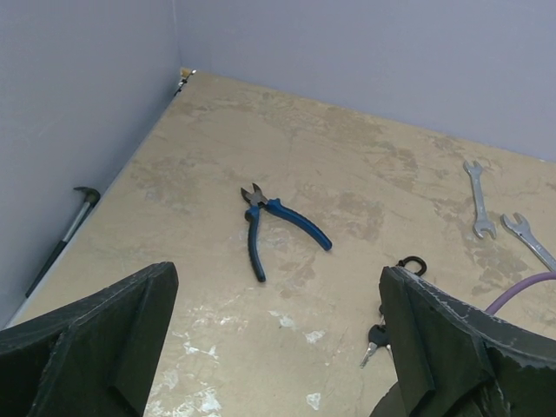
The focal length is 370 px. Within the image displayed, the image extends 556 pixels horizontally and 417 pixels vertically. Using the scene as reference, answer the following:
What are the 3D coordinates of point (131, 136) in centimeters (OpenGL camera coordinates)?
(-24.3, 11.9, -63.4)

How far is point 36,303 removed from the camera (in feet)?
1.430

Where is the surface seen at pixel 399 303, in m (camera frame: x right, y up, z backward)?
(0.039, -0.031, -0.119)

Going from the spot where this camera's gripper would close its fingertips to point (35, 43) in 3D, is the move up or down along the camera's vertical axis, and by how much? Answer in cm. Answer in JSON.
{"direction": "up", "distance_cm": 19.7}

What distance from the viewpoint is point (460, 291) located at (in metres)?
0.497

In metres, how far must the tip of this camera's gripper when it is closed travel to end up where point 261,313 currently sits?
0.321

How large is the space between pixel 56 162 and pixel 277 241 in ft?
0.969

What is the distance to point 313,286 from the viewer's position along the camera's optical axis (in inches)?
18.93

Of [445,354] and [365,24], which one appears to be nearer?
[445,354]

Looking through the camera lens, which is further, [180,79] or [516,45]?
[180,79]

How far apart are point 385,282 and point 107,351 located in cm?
9.5

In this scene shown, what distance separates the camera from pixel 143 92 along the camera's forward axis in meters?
0.640

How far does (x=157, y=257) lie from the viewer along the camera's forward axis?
48.5 cm

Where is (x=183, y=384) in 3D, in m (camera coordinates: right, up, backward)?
(-0.100, -0.187, -0.398)

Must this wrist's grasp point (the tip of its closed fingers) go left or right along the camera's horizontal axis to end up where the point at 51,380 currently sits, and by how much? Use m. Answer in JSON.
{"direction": "left", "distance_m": 0.044}

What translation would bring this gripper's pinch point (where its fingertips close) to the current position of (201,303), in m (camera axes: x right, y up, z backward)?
(-0.091, -0.089, -0.305)

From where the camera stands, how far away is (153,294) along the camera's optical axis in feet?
0.411

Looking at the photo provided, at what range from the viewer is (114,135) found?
584 mm

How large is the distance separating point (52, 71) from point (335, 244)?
404 millimetres

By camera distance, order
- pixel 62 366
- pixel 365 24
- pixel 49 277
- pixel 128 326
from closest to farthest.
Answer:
pixel 62 366 < pixel 128 326 < pixel 49 277 < pixel 365 24

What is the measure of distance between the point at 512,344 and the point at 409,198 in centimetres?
55.1

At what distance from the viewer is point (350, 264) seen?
50.6 cm

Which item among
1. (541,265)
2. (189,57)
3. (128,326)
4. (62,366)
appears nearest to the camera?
(62,366)

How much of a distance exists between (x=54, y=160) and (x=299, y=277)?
1.107 feet

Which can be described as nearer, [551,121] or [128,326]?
[128,326]

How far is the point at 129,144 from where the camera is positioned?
63.1 centimetres

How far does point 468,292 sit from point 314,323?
224 millimetres
